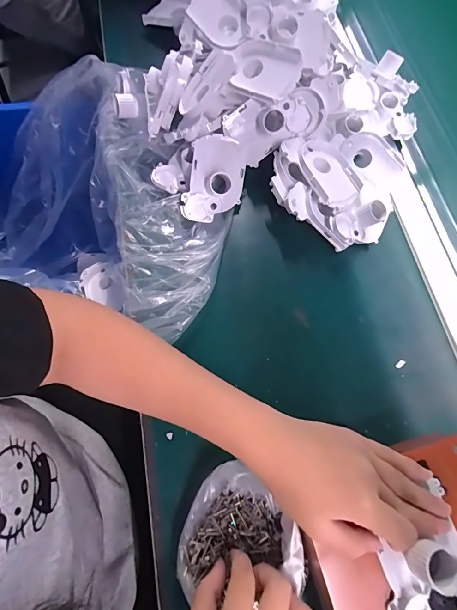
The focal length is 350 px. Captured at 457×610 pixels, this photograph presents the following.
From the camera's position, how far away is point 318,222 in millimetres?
397

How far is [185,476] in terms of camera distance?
33.8 cm

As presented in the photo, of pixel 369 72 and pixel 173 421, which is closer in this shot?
pixel 173 421

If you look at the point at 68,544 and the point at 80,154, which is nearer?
the point at 68,544

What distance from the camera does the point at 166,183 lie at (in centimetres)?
42.9

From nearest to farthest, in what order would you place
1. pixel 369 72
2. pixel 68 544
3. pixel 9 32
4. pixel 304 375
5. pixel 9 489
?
pixel 9 489
pixel 68 544
pixel 304 375
pixel 369 72
pixel 9 32

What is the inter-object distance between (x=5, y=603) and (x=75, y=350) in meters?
0.165

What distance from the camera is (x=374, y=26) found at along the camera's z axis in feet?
4.223

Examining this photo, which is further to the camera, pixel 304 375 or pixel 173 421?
pixel 304 375

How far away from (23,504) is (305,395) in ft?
0.832

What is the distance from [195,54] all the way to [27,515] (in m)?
0.465

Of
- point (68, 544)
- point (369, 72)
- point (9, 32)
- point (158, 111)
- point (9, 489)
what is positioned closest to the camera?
point (9, 489)

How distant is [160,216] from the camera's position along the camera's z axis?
41.8 centimetres

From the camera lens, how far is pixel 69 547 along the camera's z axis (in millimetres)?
282

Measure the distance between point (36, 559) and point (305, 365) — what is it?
275 millimetres

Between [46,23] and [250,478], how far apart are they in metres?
1.113

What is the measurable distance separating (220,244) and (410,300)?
0.232 metres

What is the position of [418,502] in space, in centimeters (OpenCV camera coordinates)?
(14.3, 14.7, 27.1)

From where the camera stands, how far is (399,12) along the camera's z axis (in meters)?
1.261

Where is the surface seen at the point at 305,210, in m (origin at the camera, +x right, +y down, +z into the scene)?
(0.088, -0.109, 0.393)

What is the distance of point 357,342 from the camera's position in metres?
0.391

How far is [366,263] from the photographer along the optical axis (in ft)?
1.371

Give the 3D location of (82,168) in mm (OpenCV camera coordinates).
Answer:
(-237, -222, 548)
